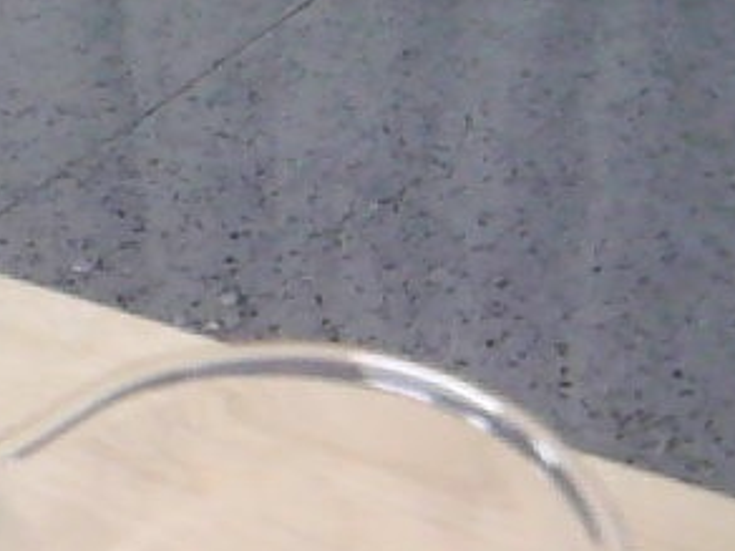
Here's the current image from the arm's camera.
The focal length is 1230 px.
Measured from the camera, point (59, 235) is 28 centimetres away.
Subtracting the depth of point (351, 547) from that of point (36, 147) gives 21 centimetres.
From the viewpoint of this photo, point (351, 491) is 11 centimetres away.
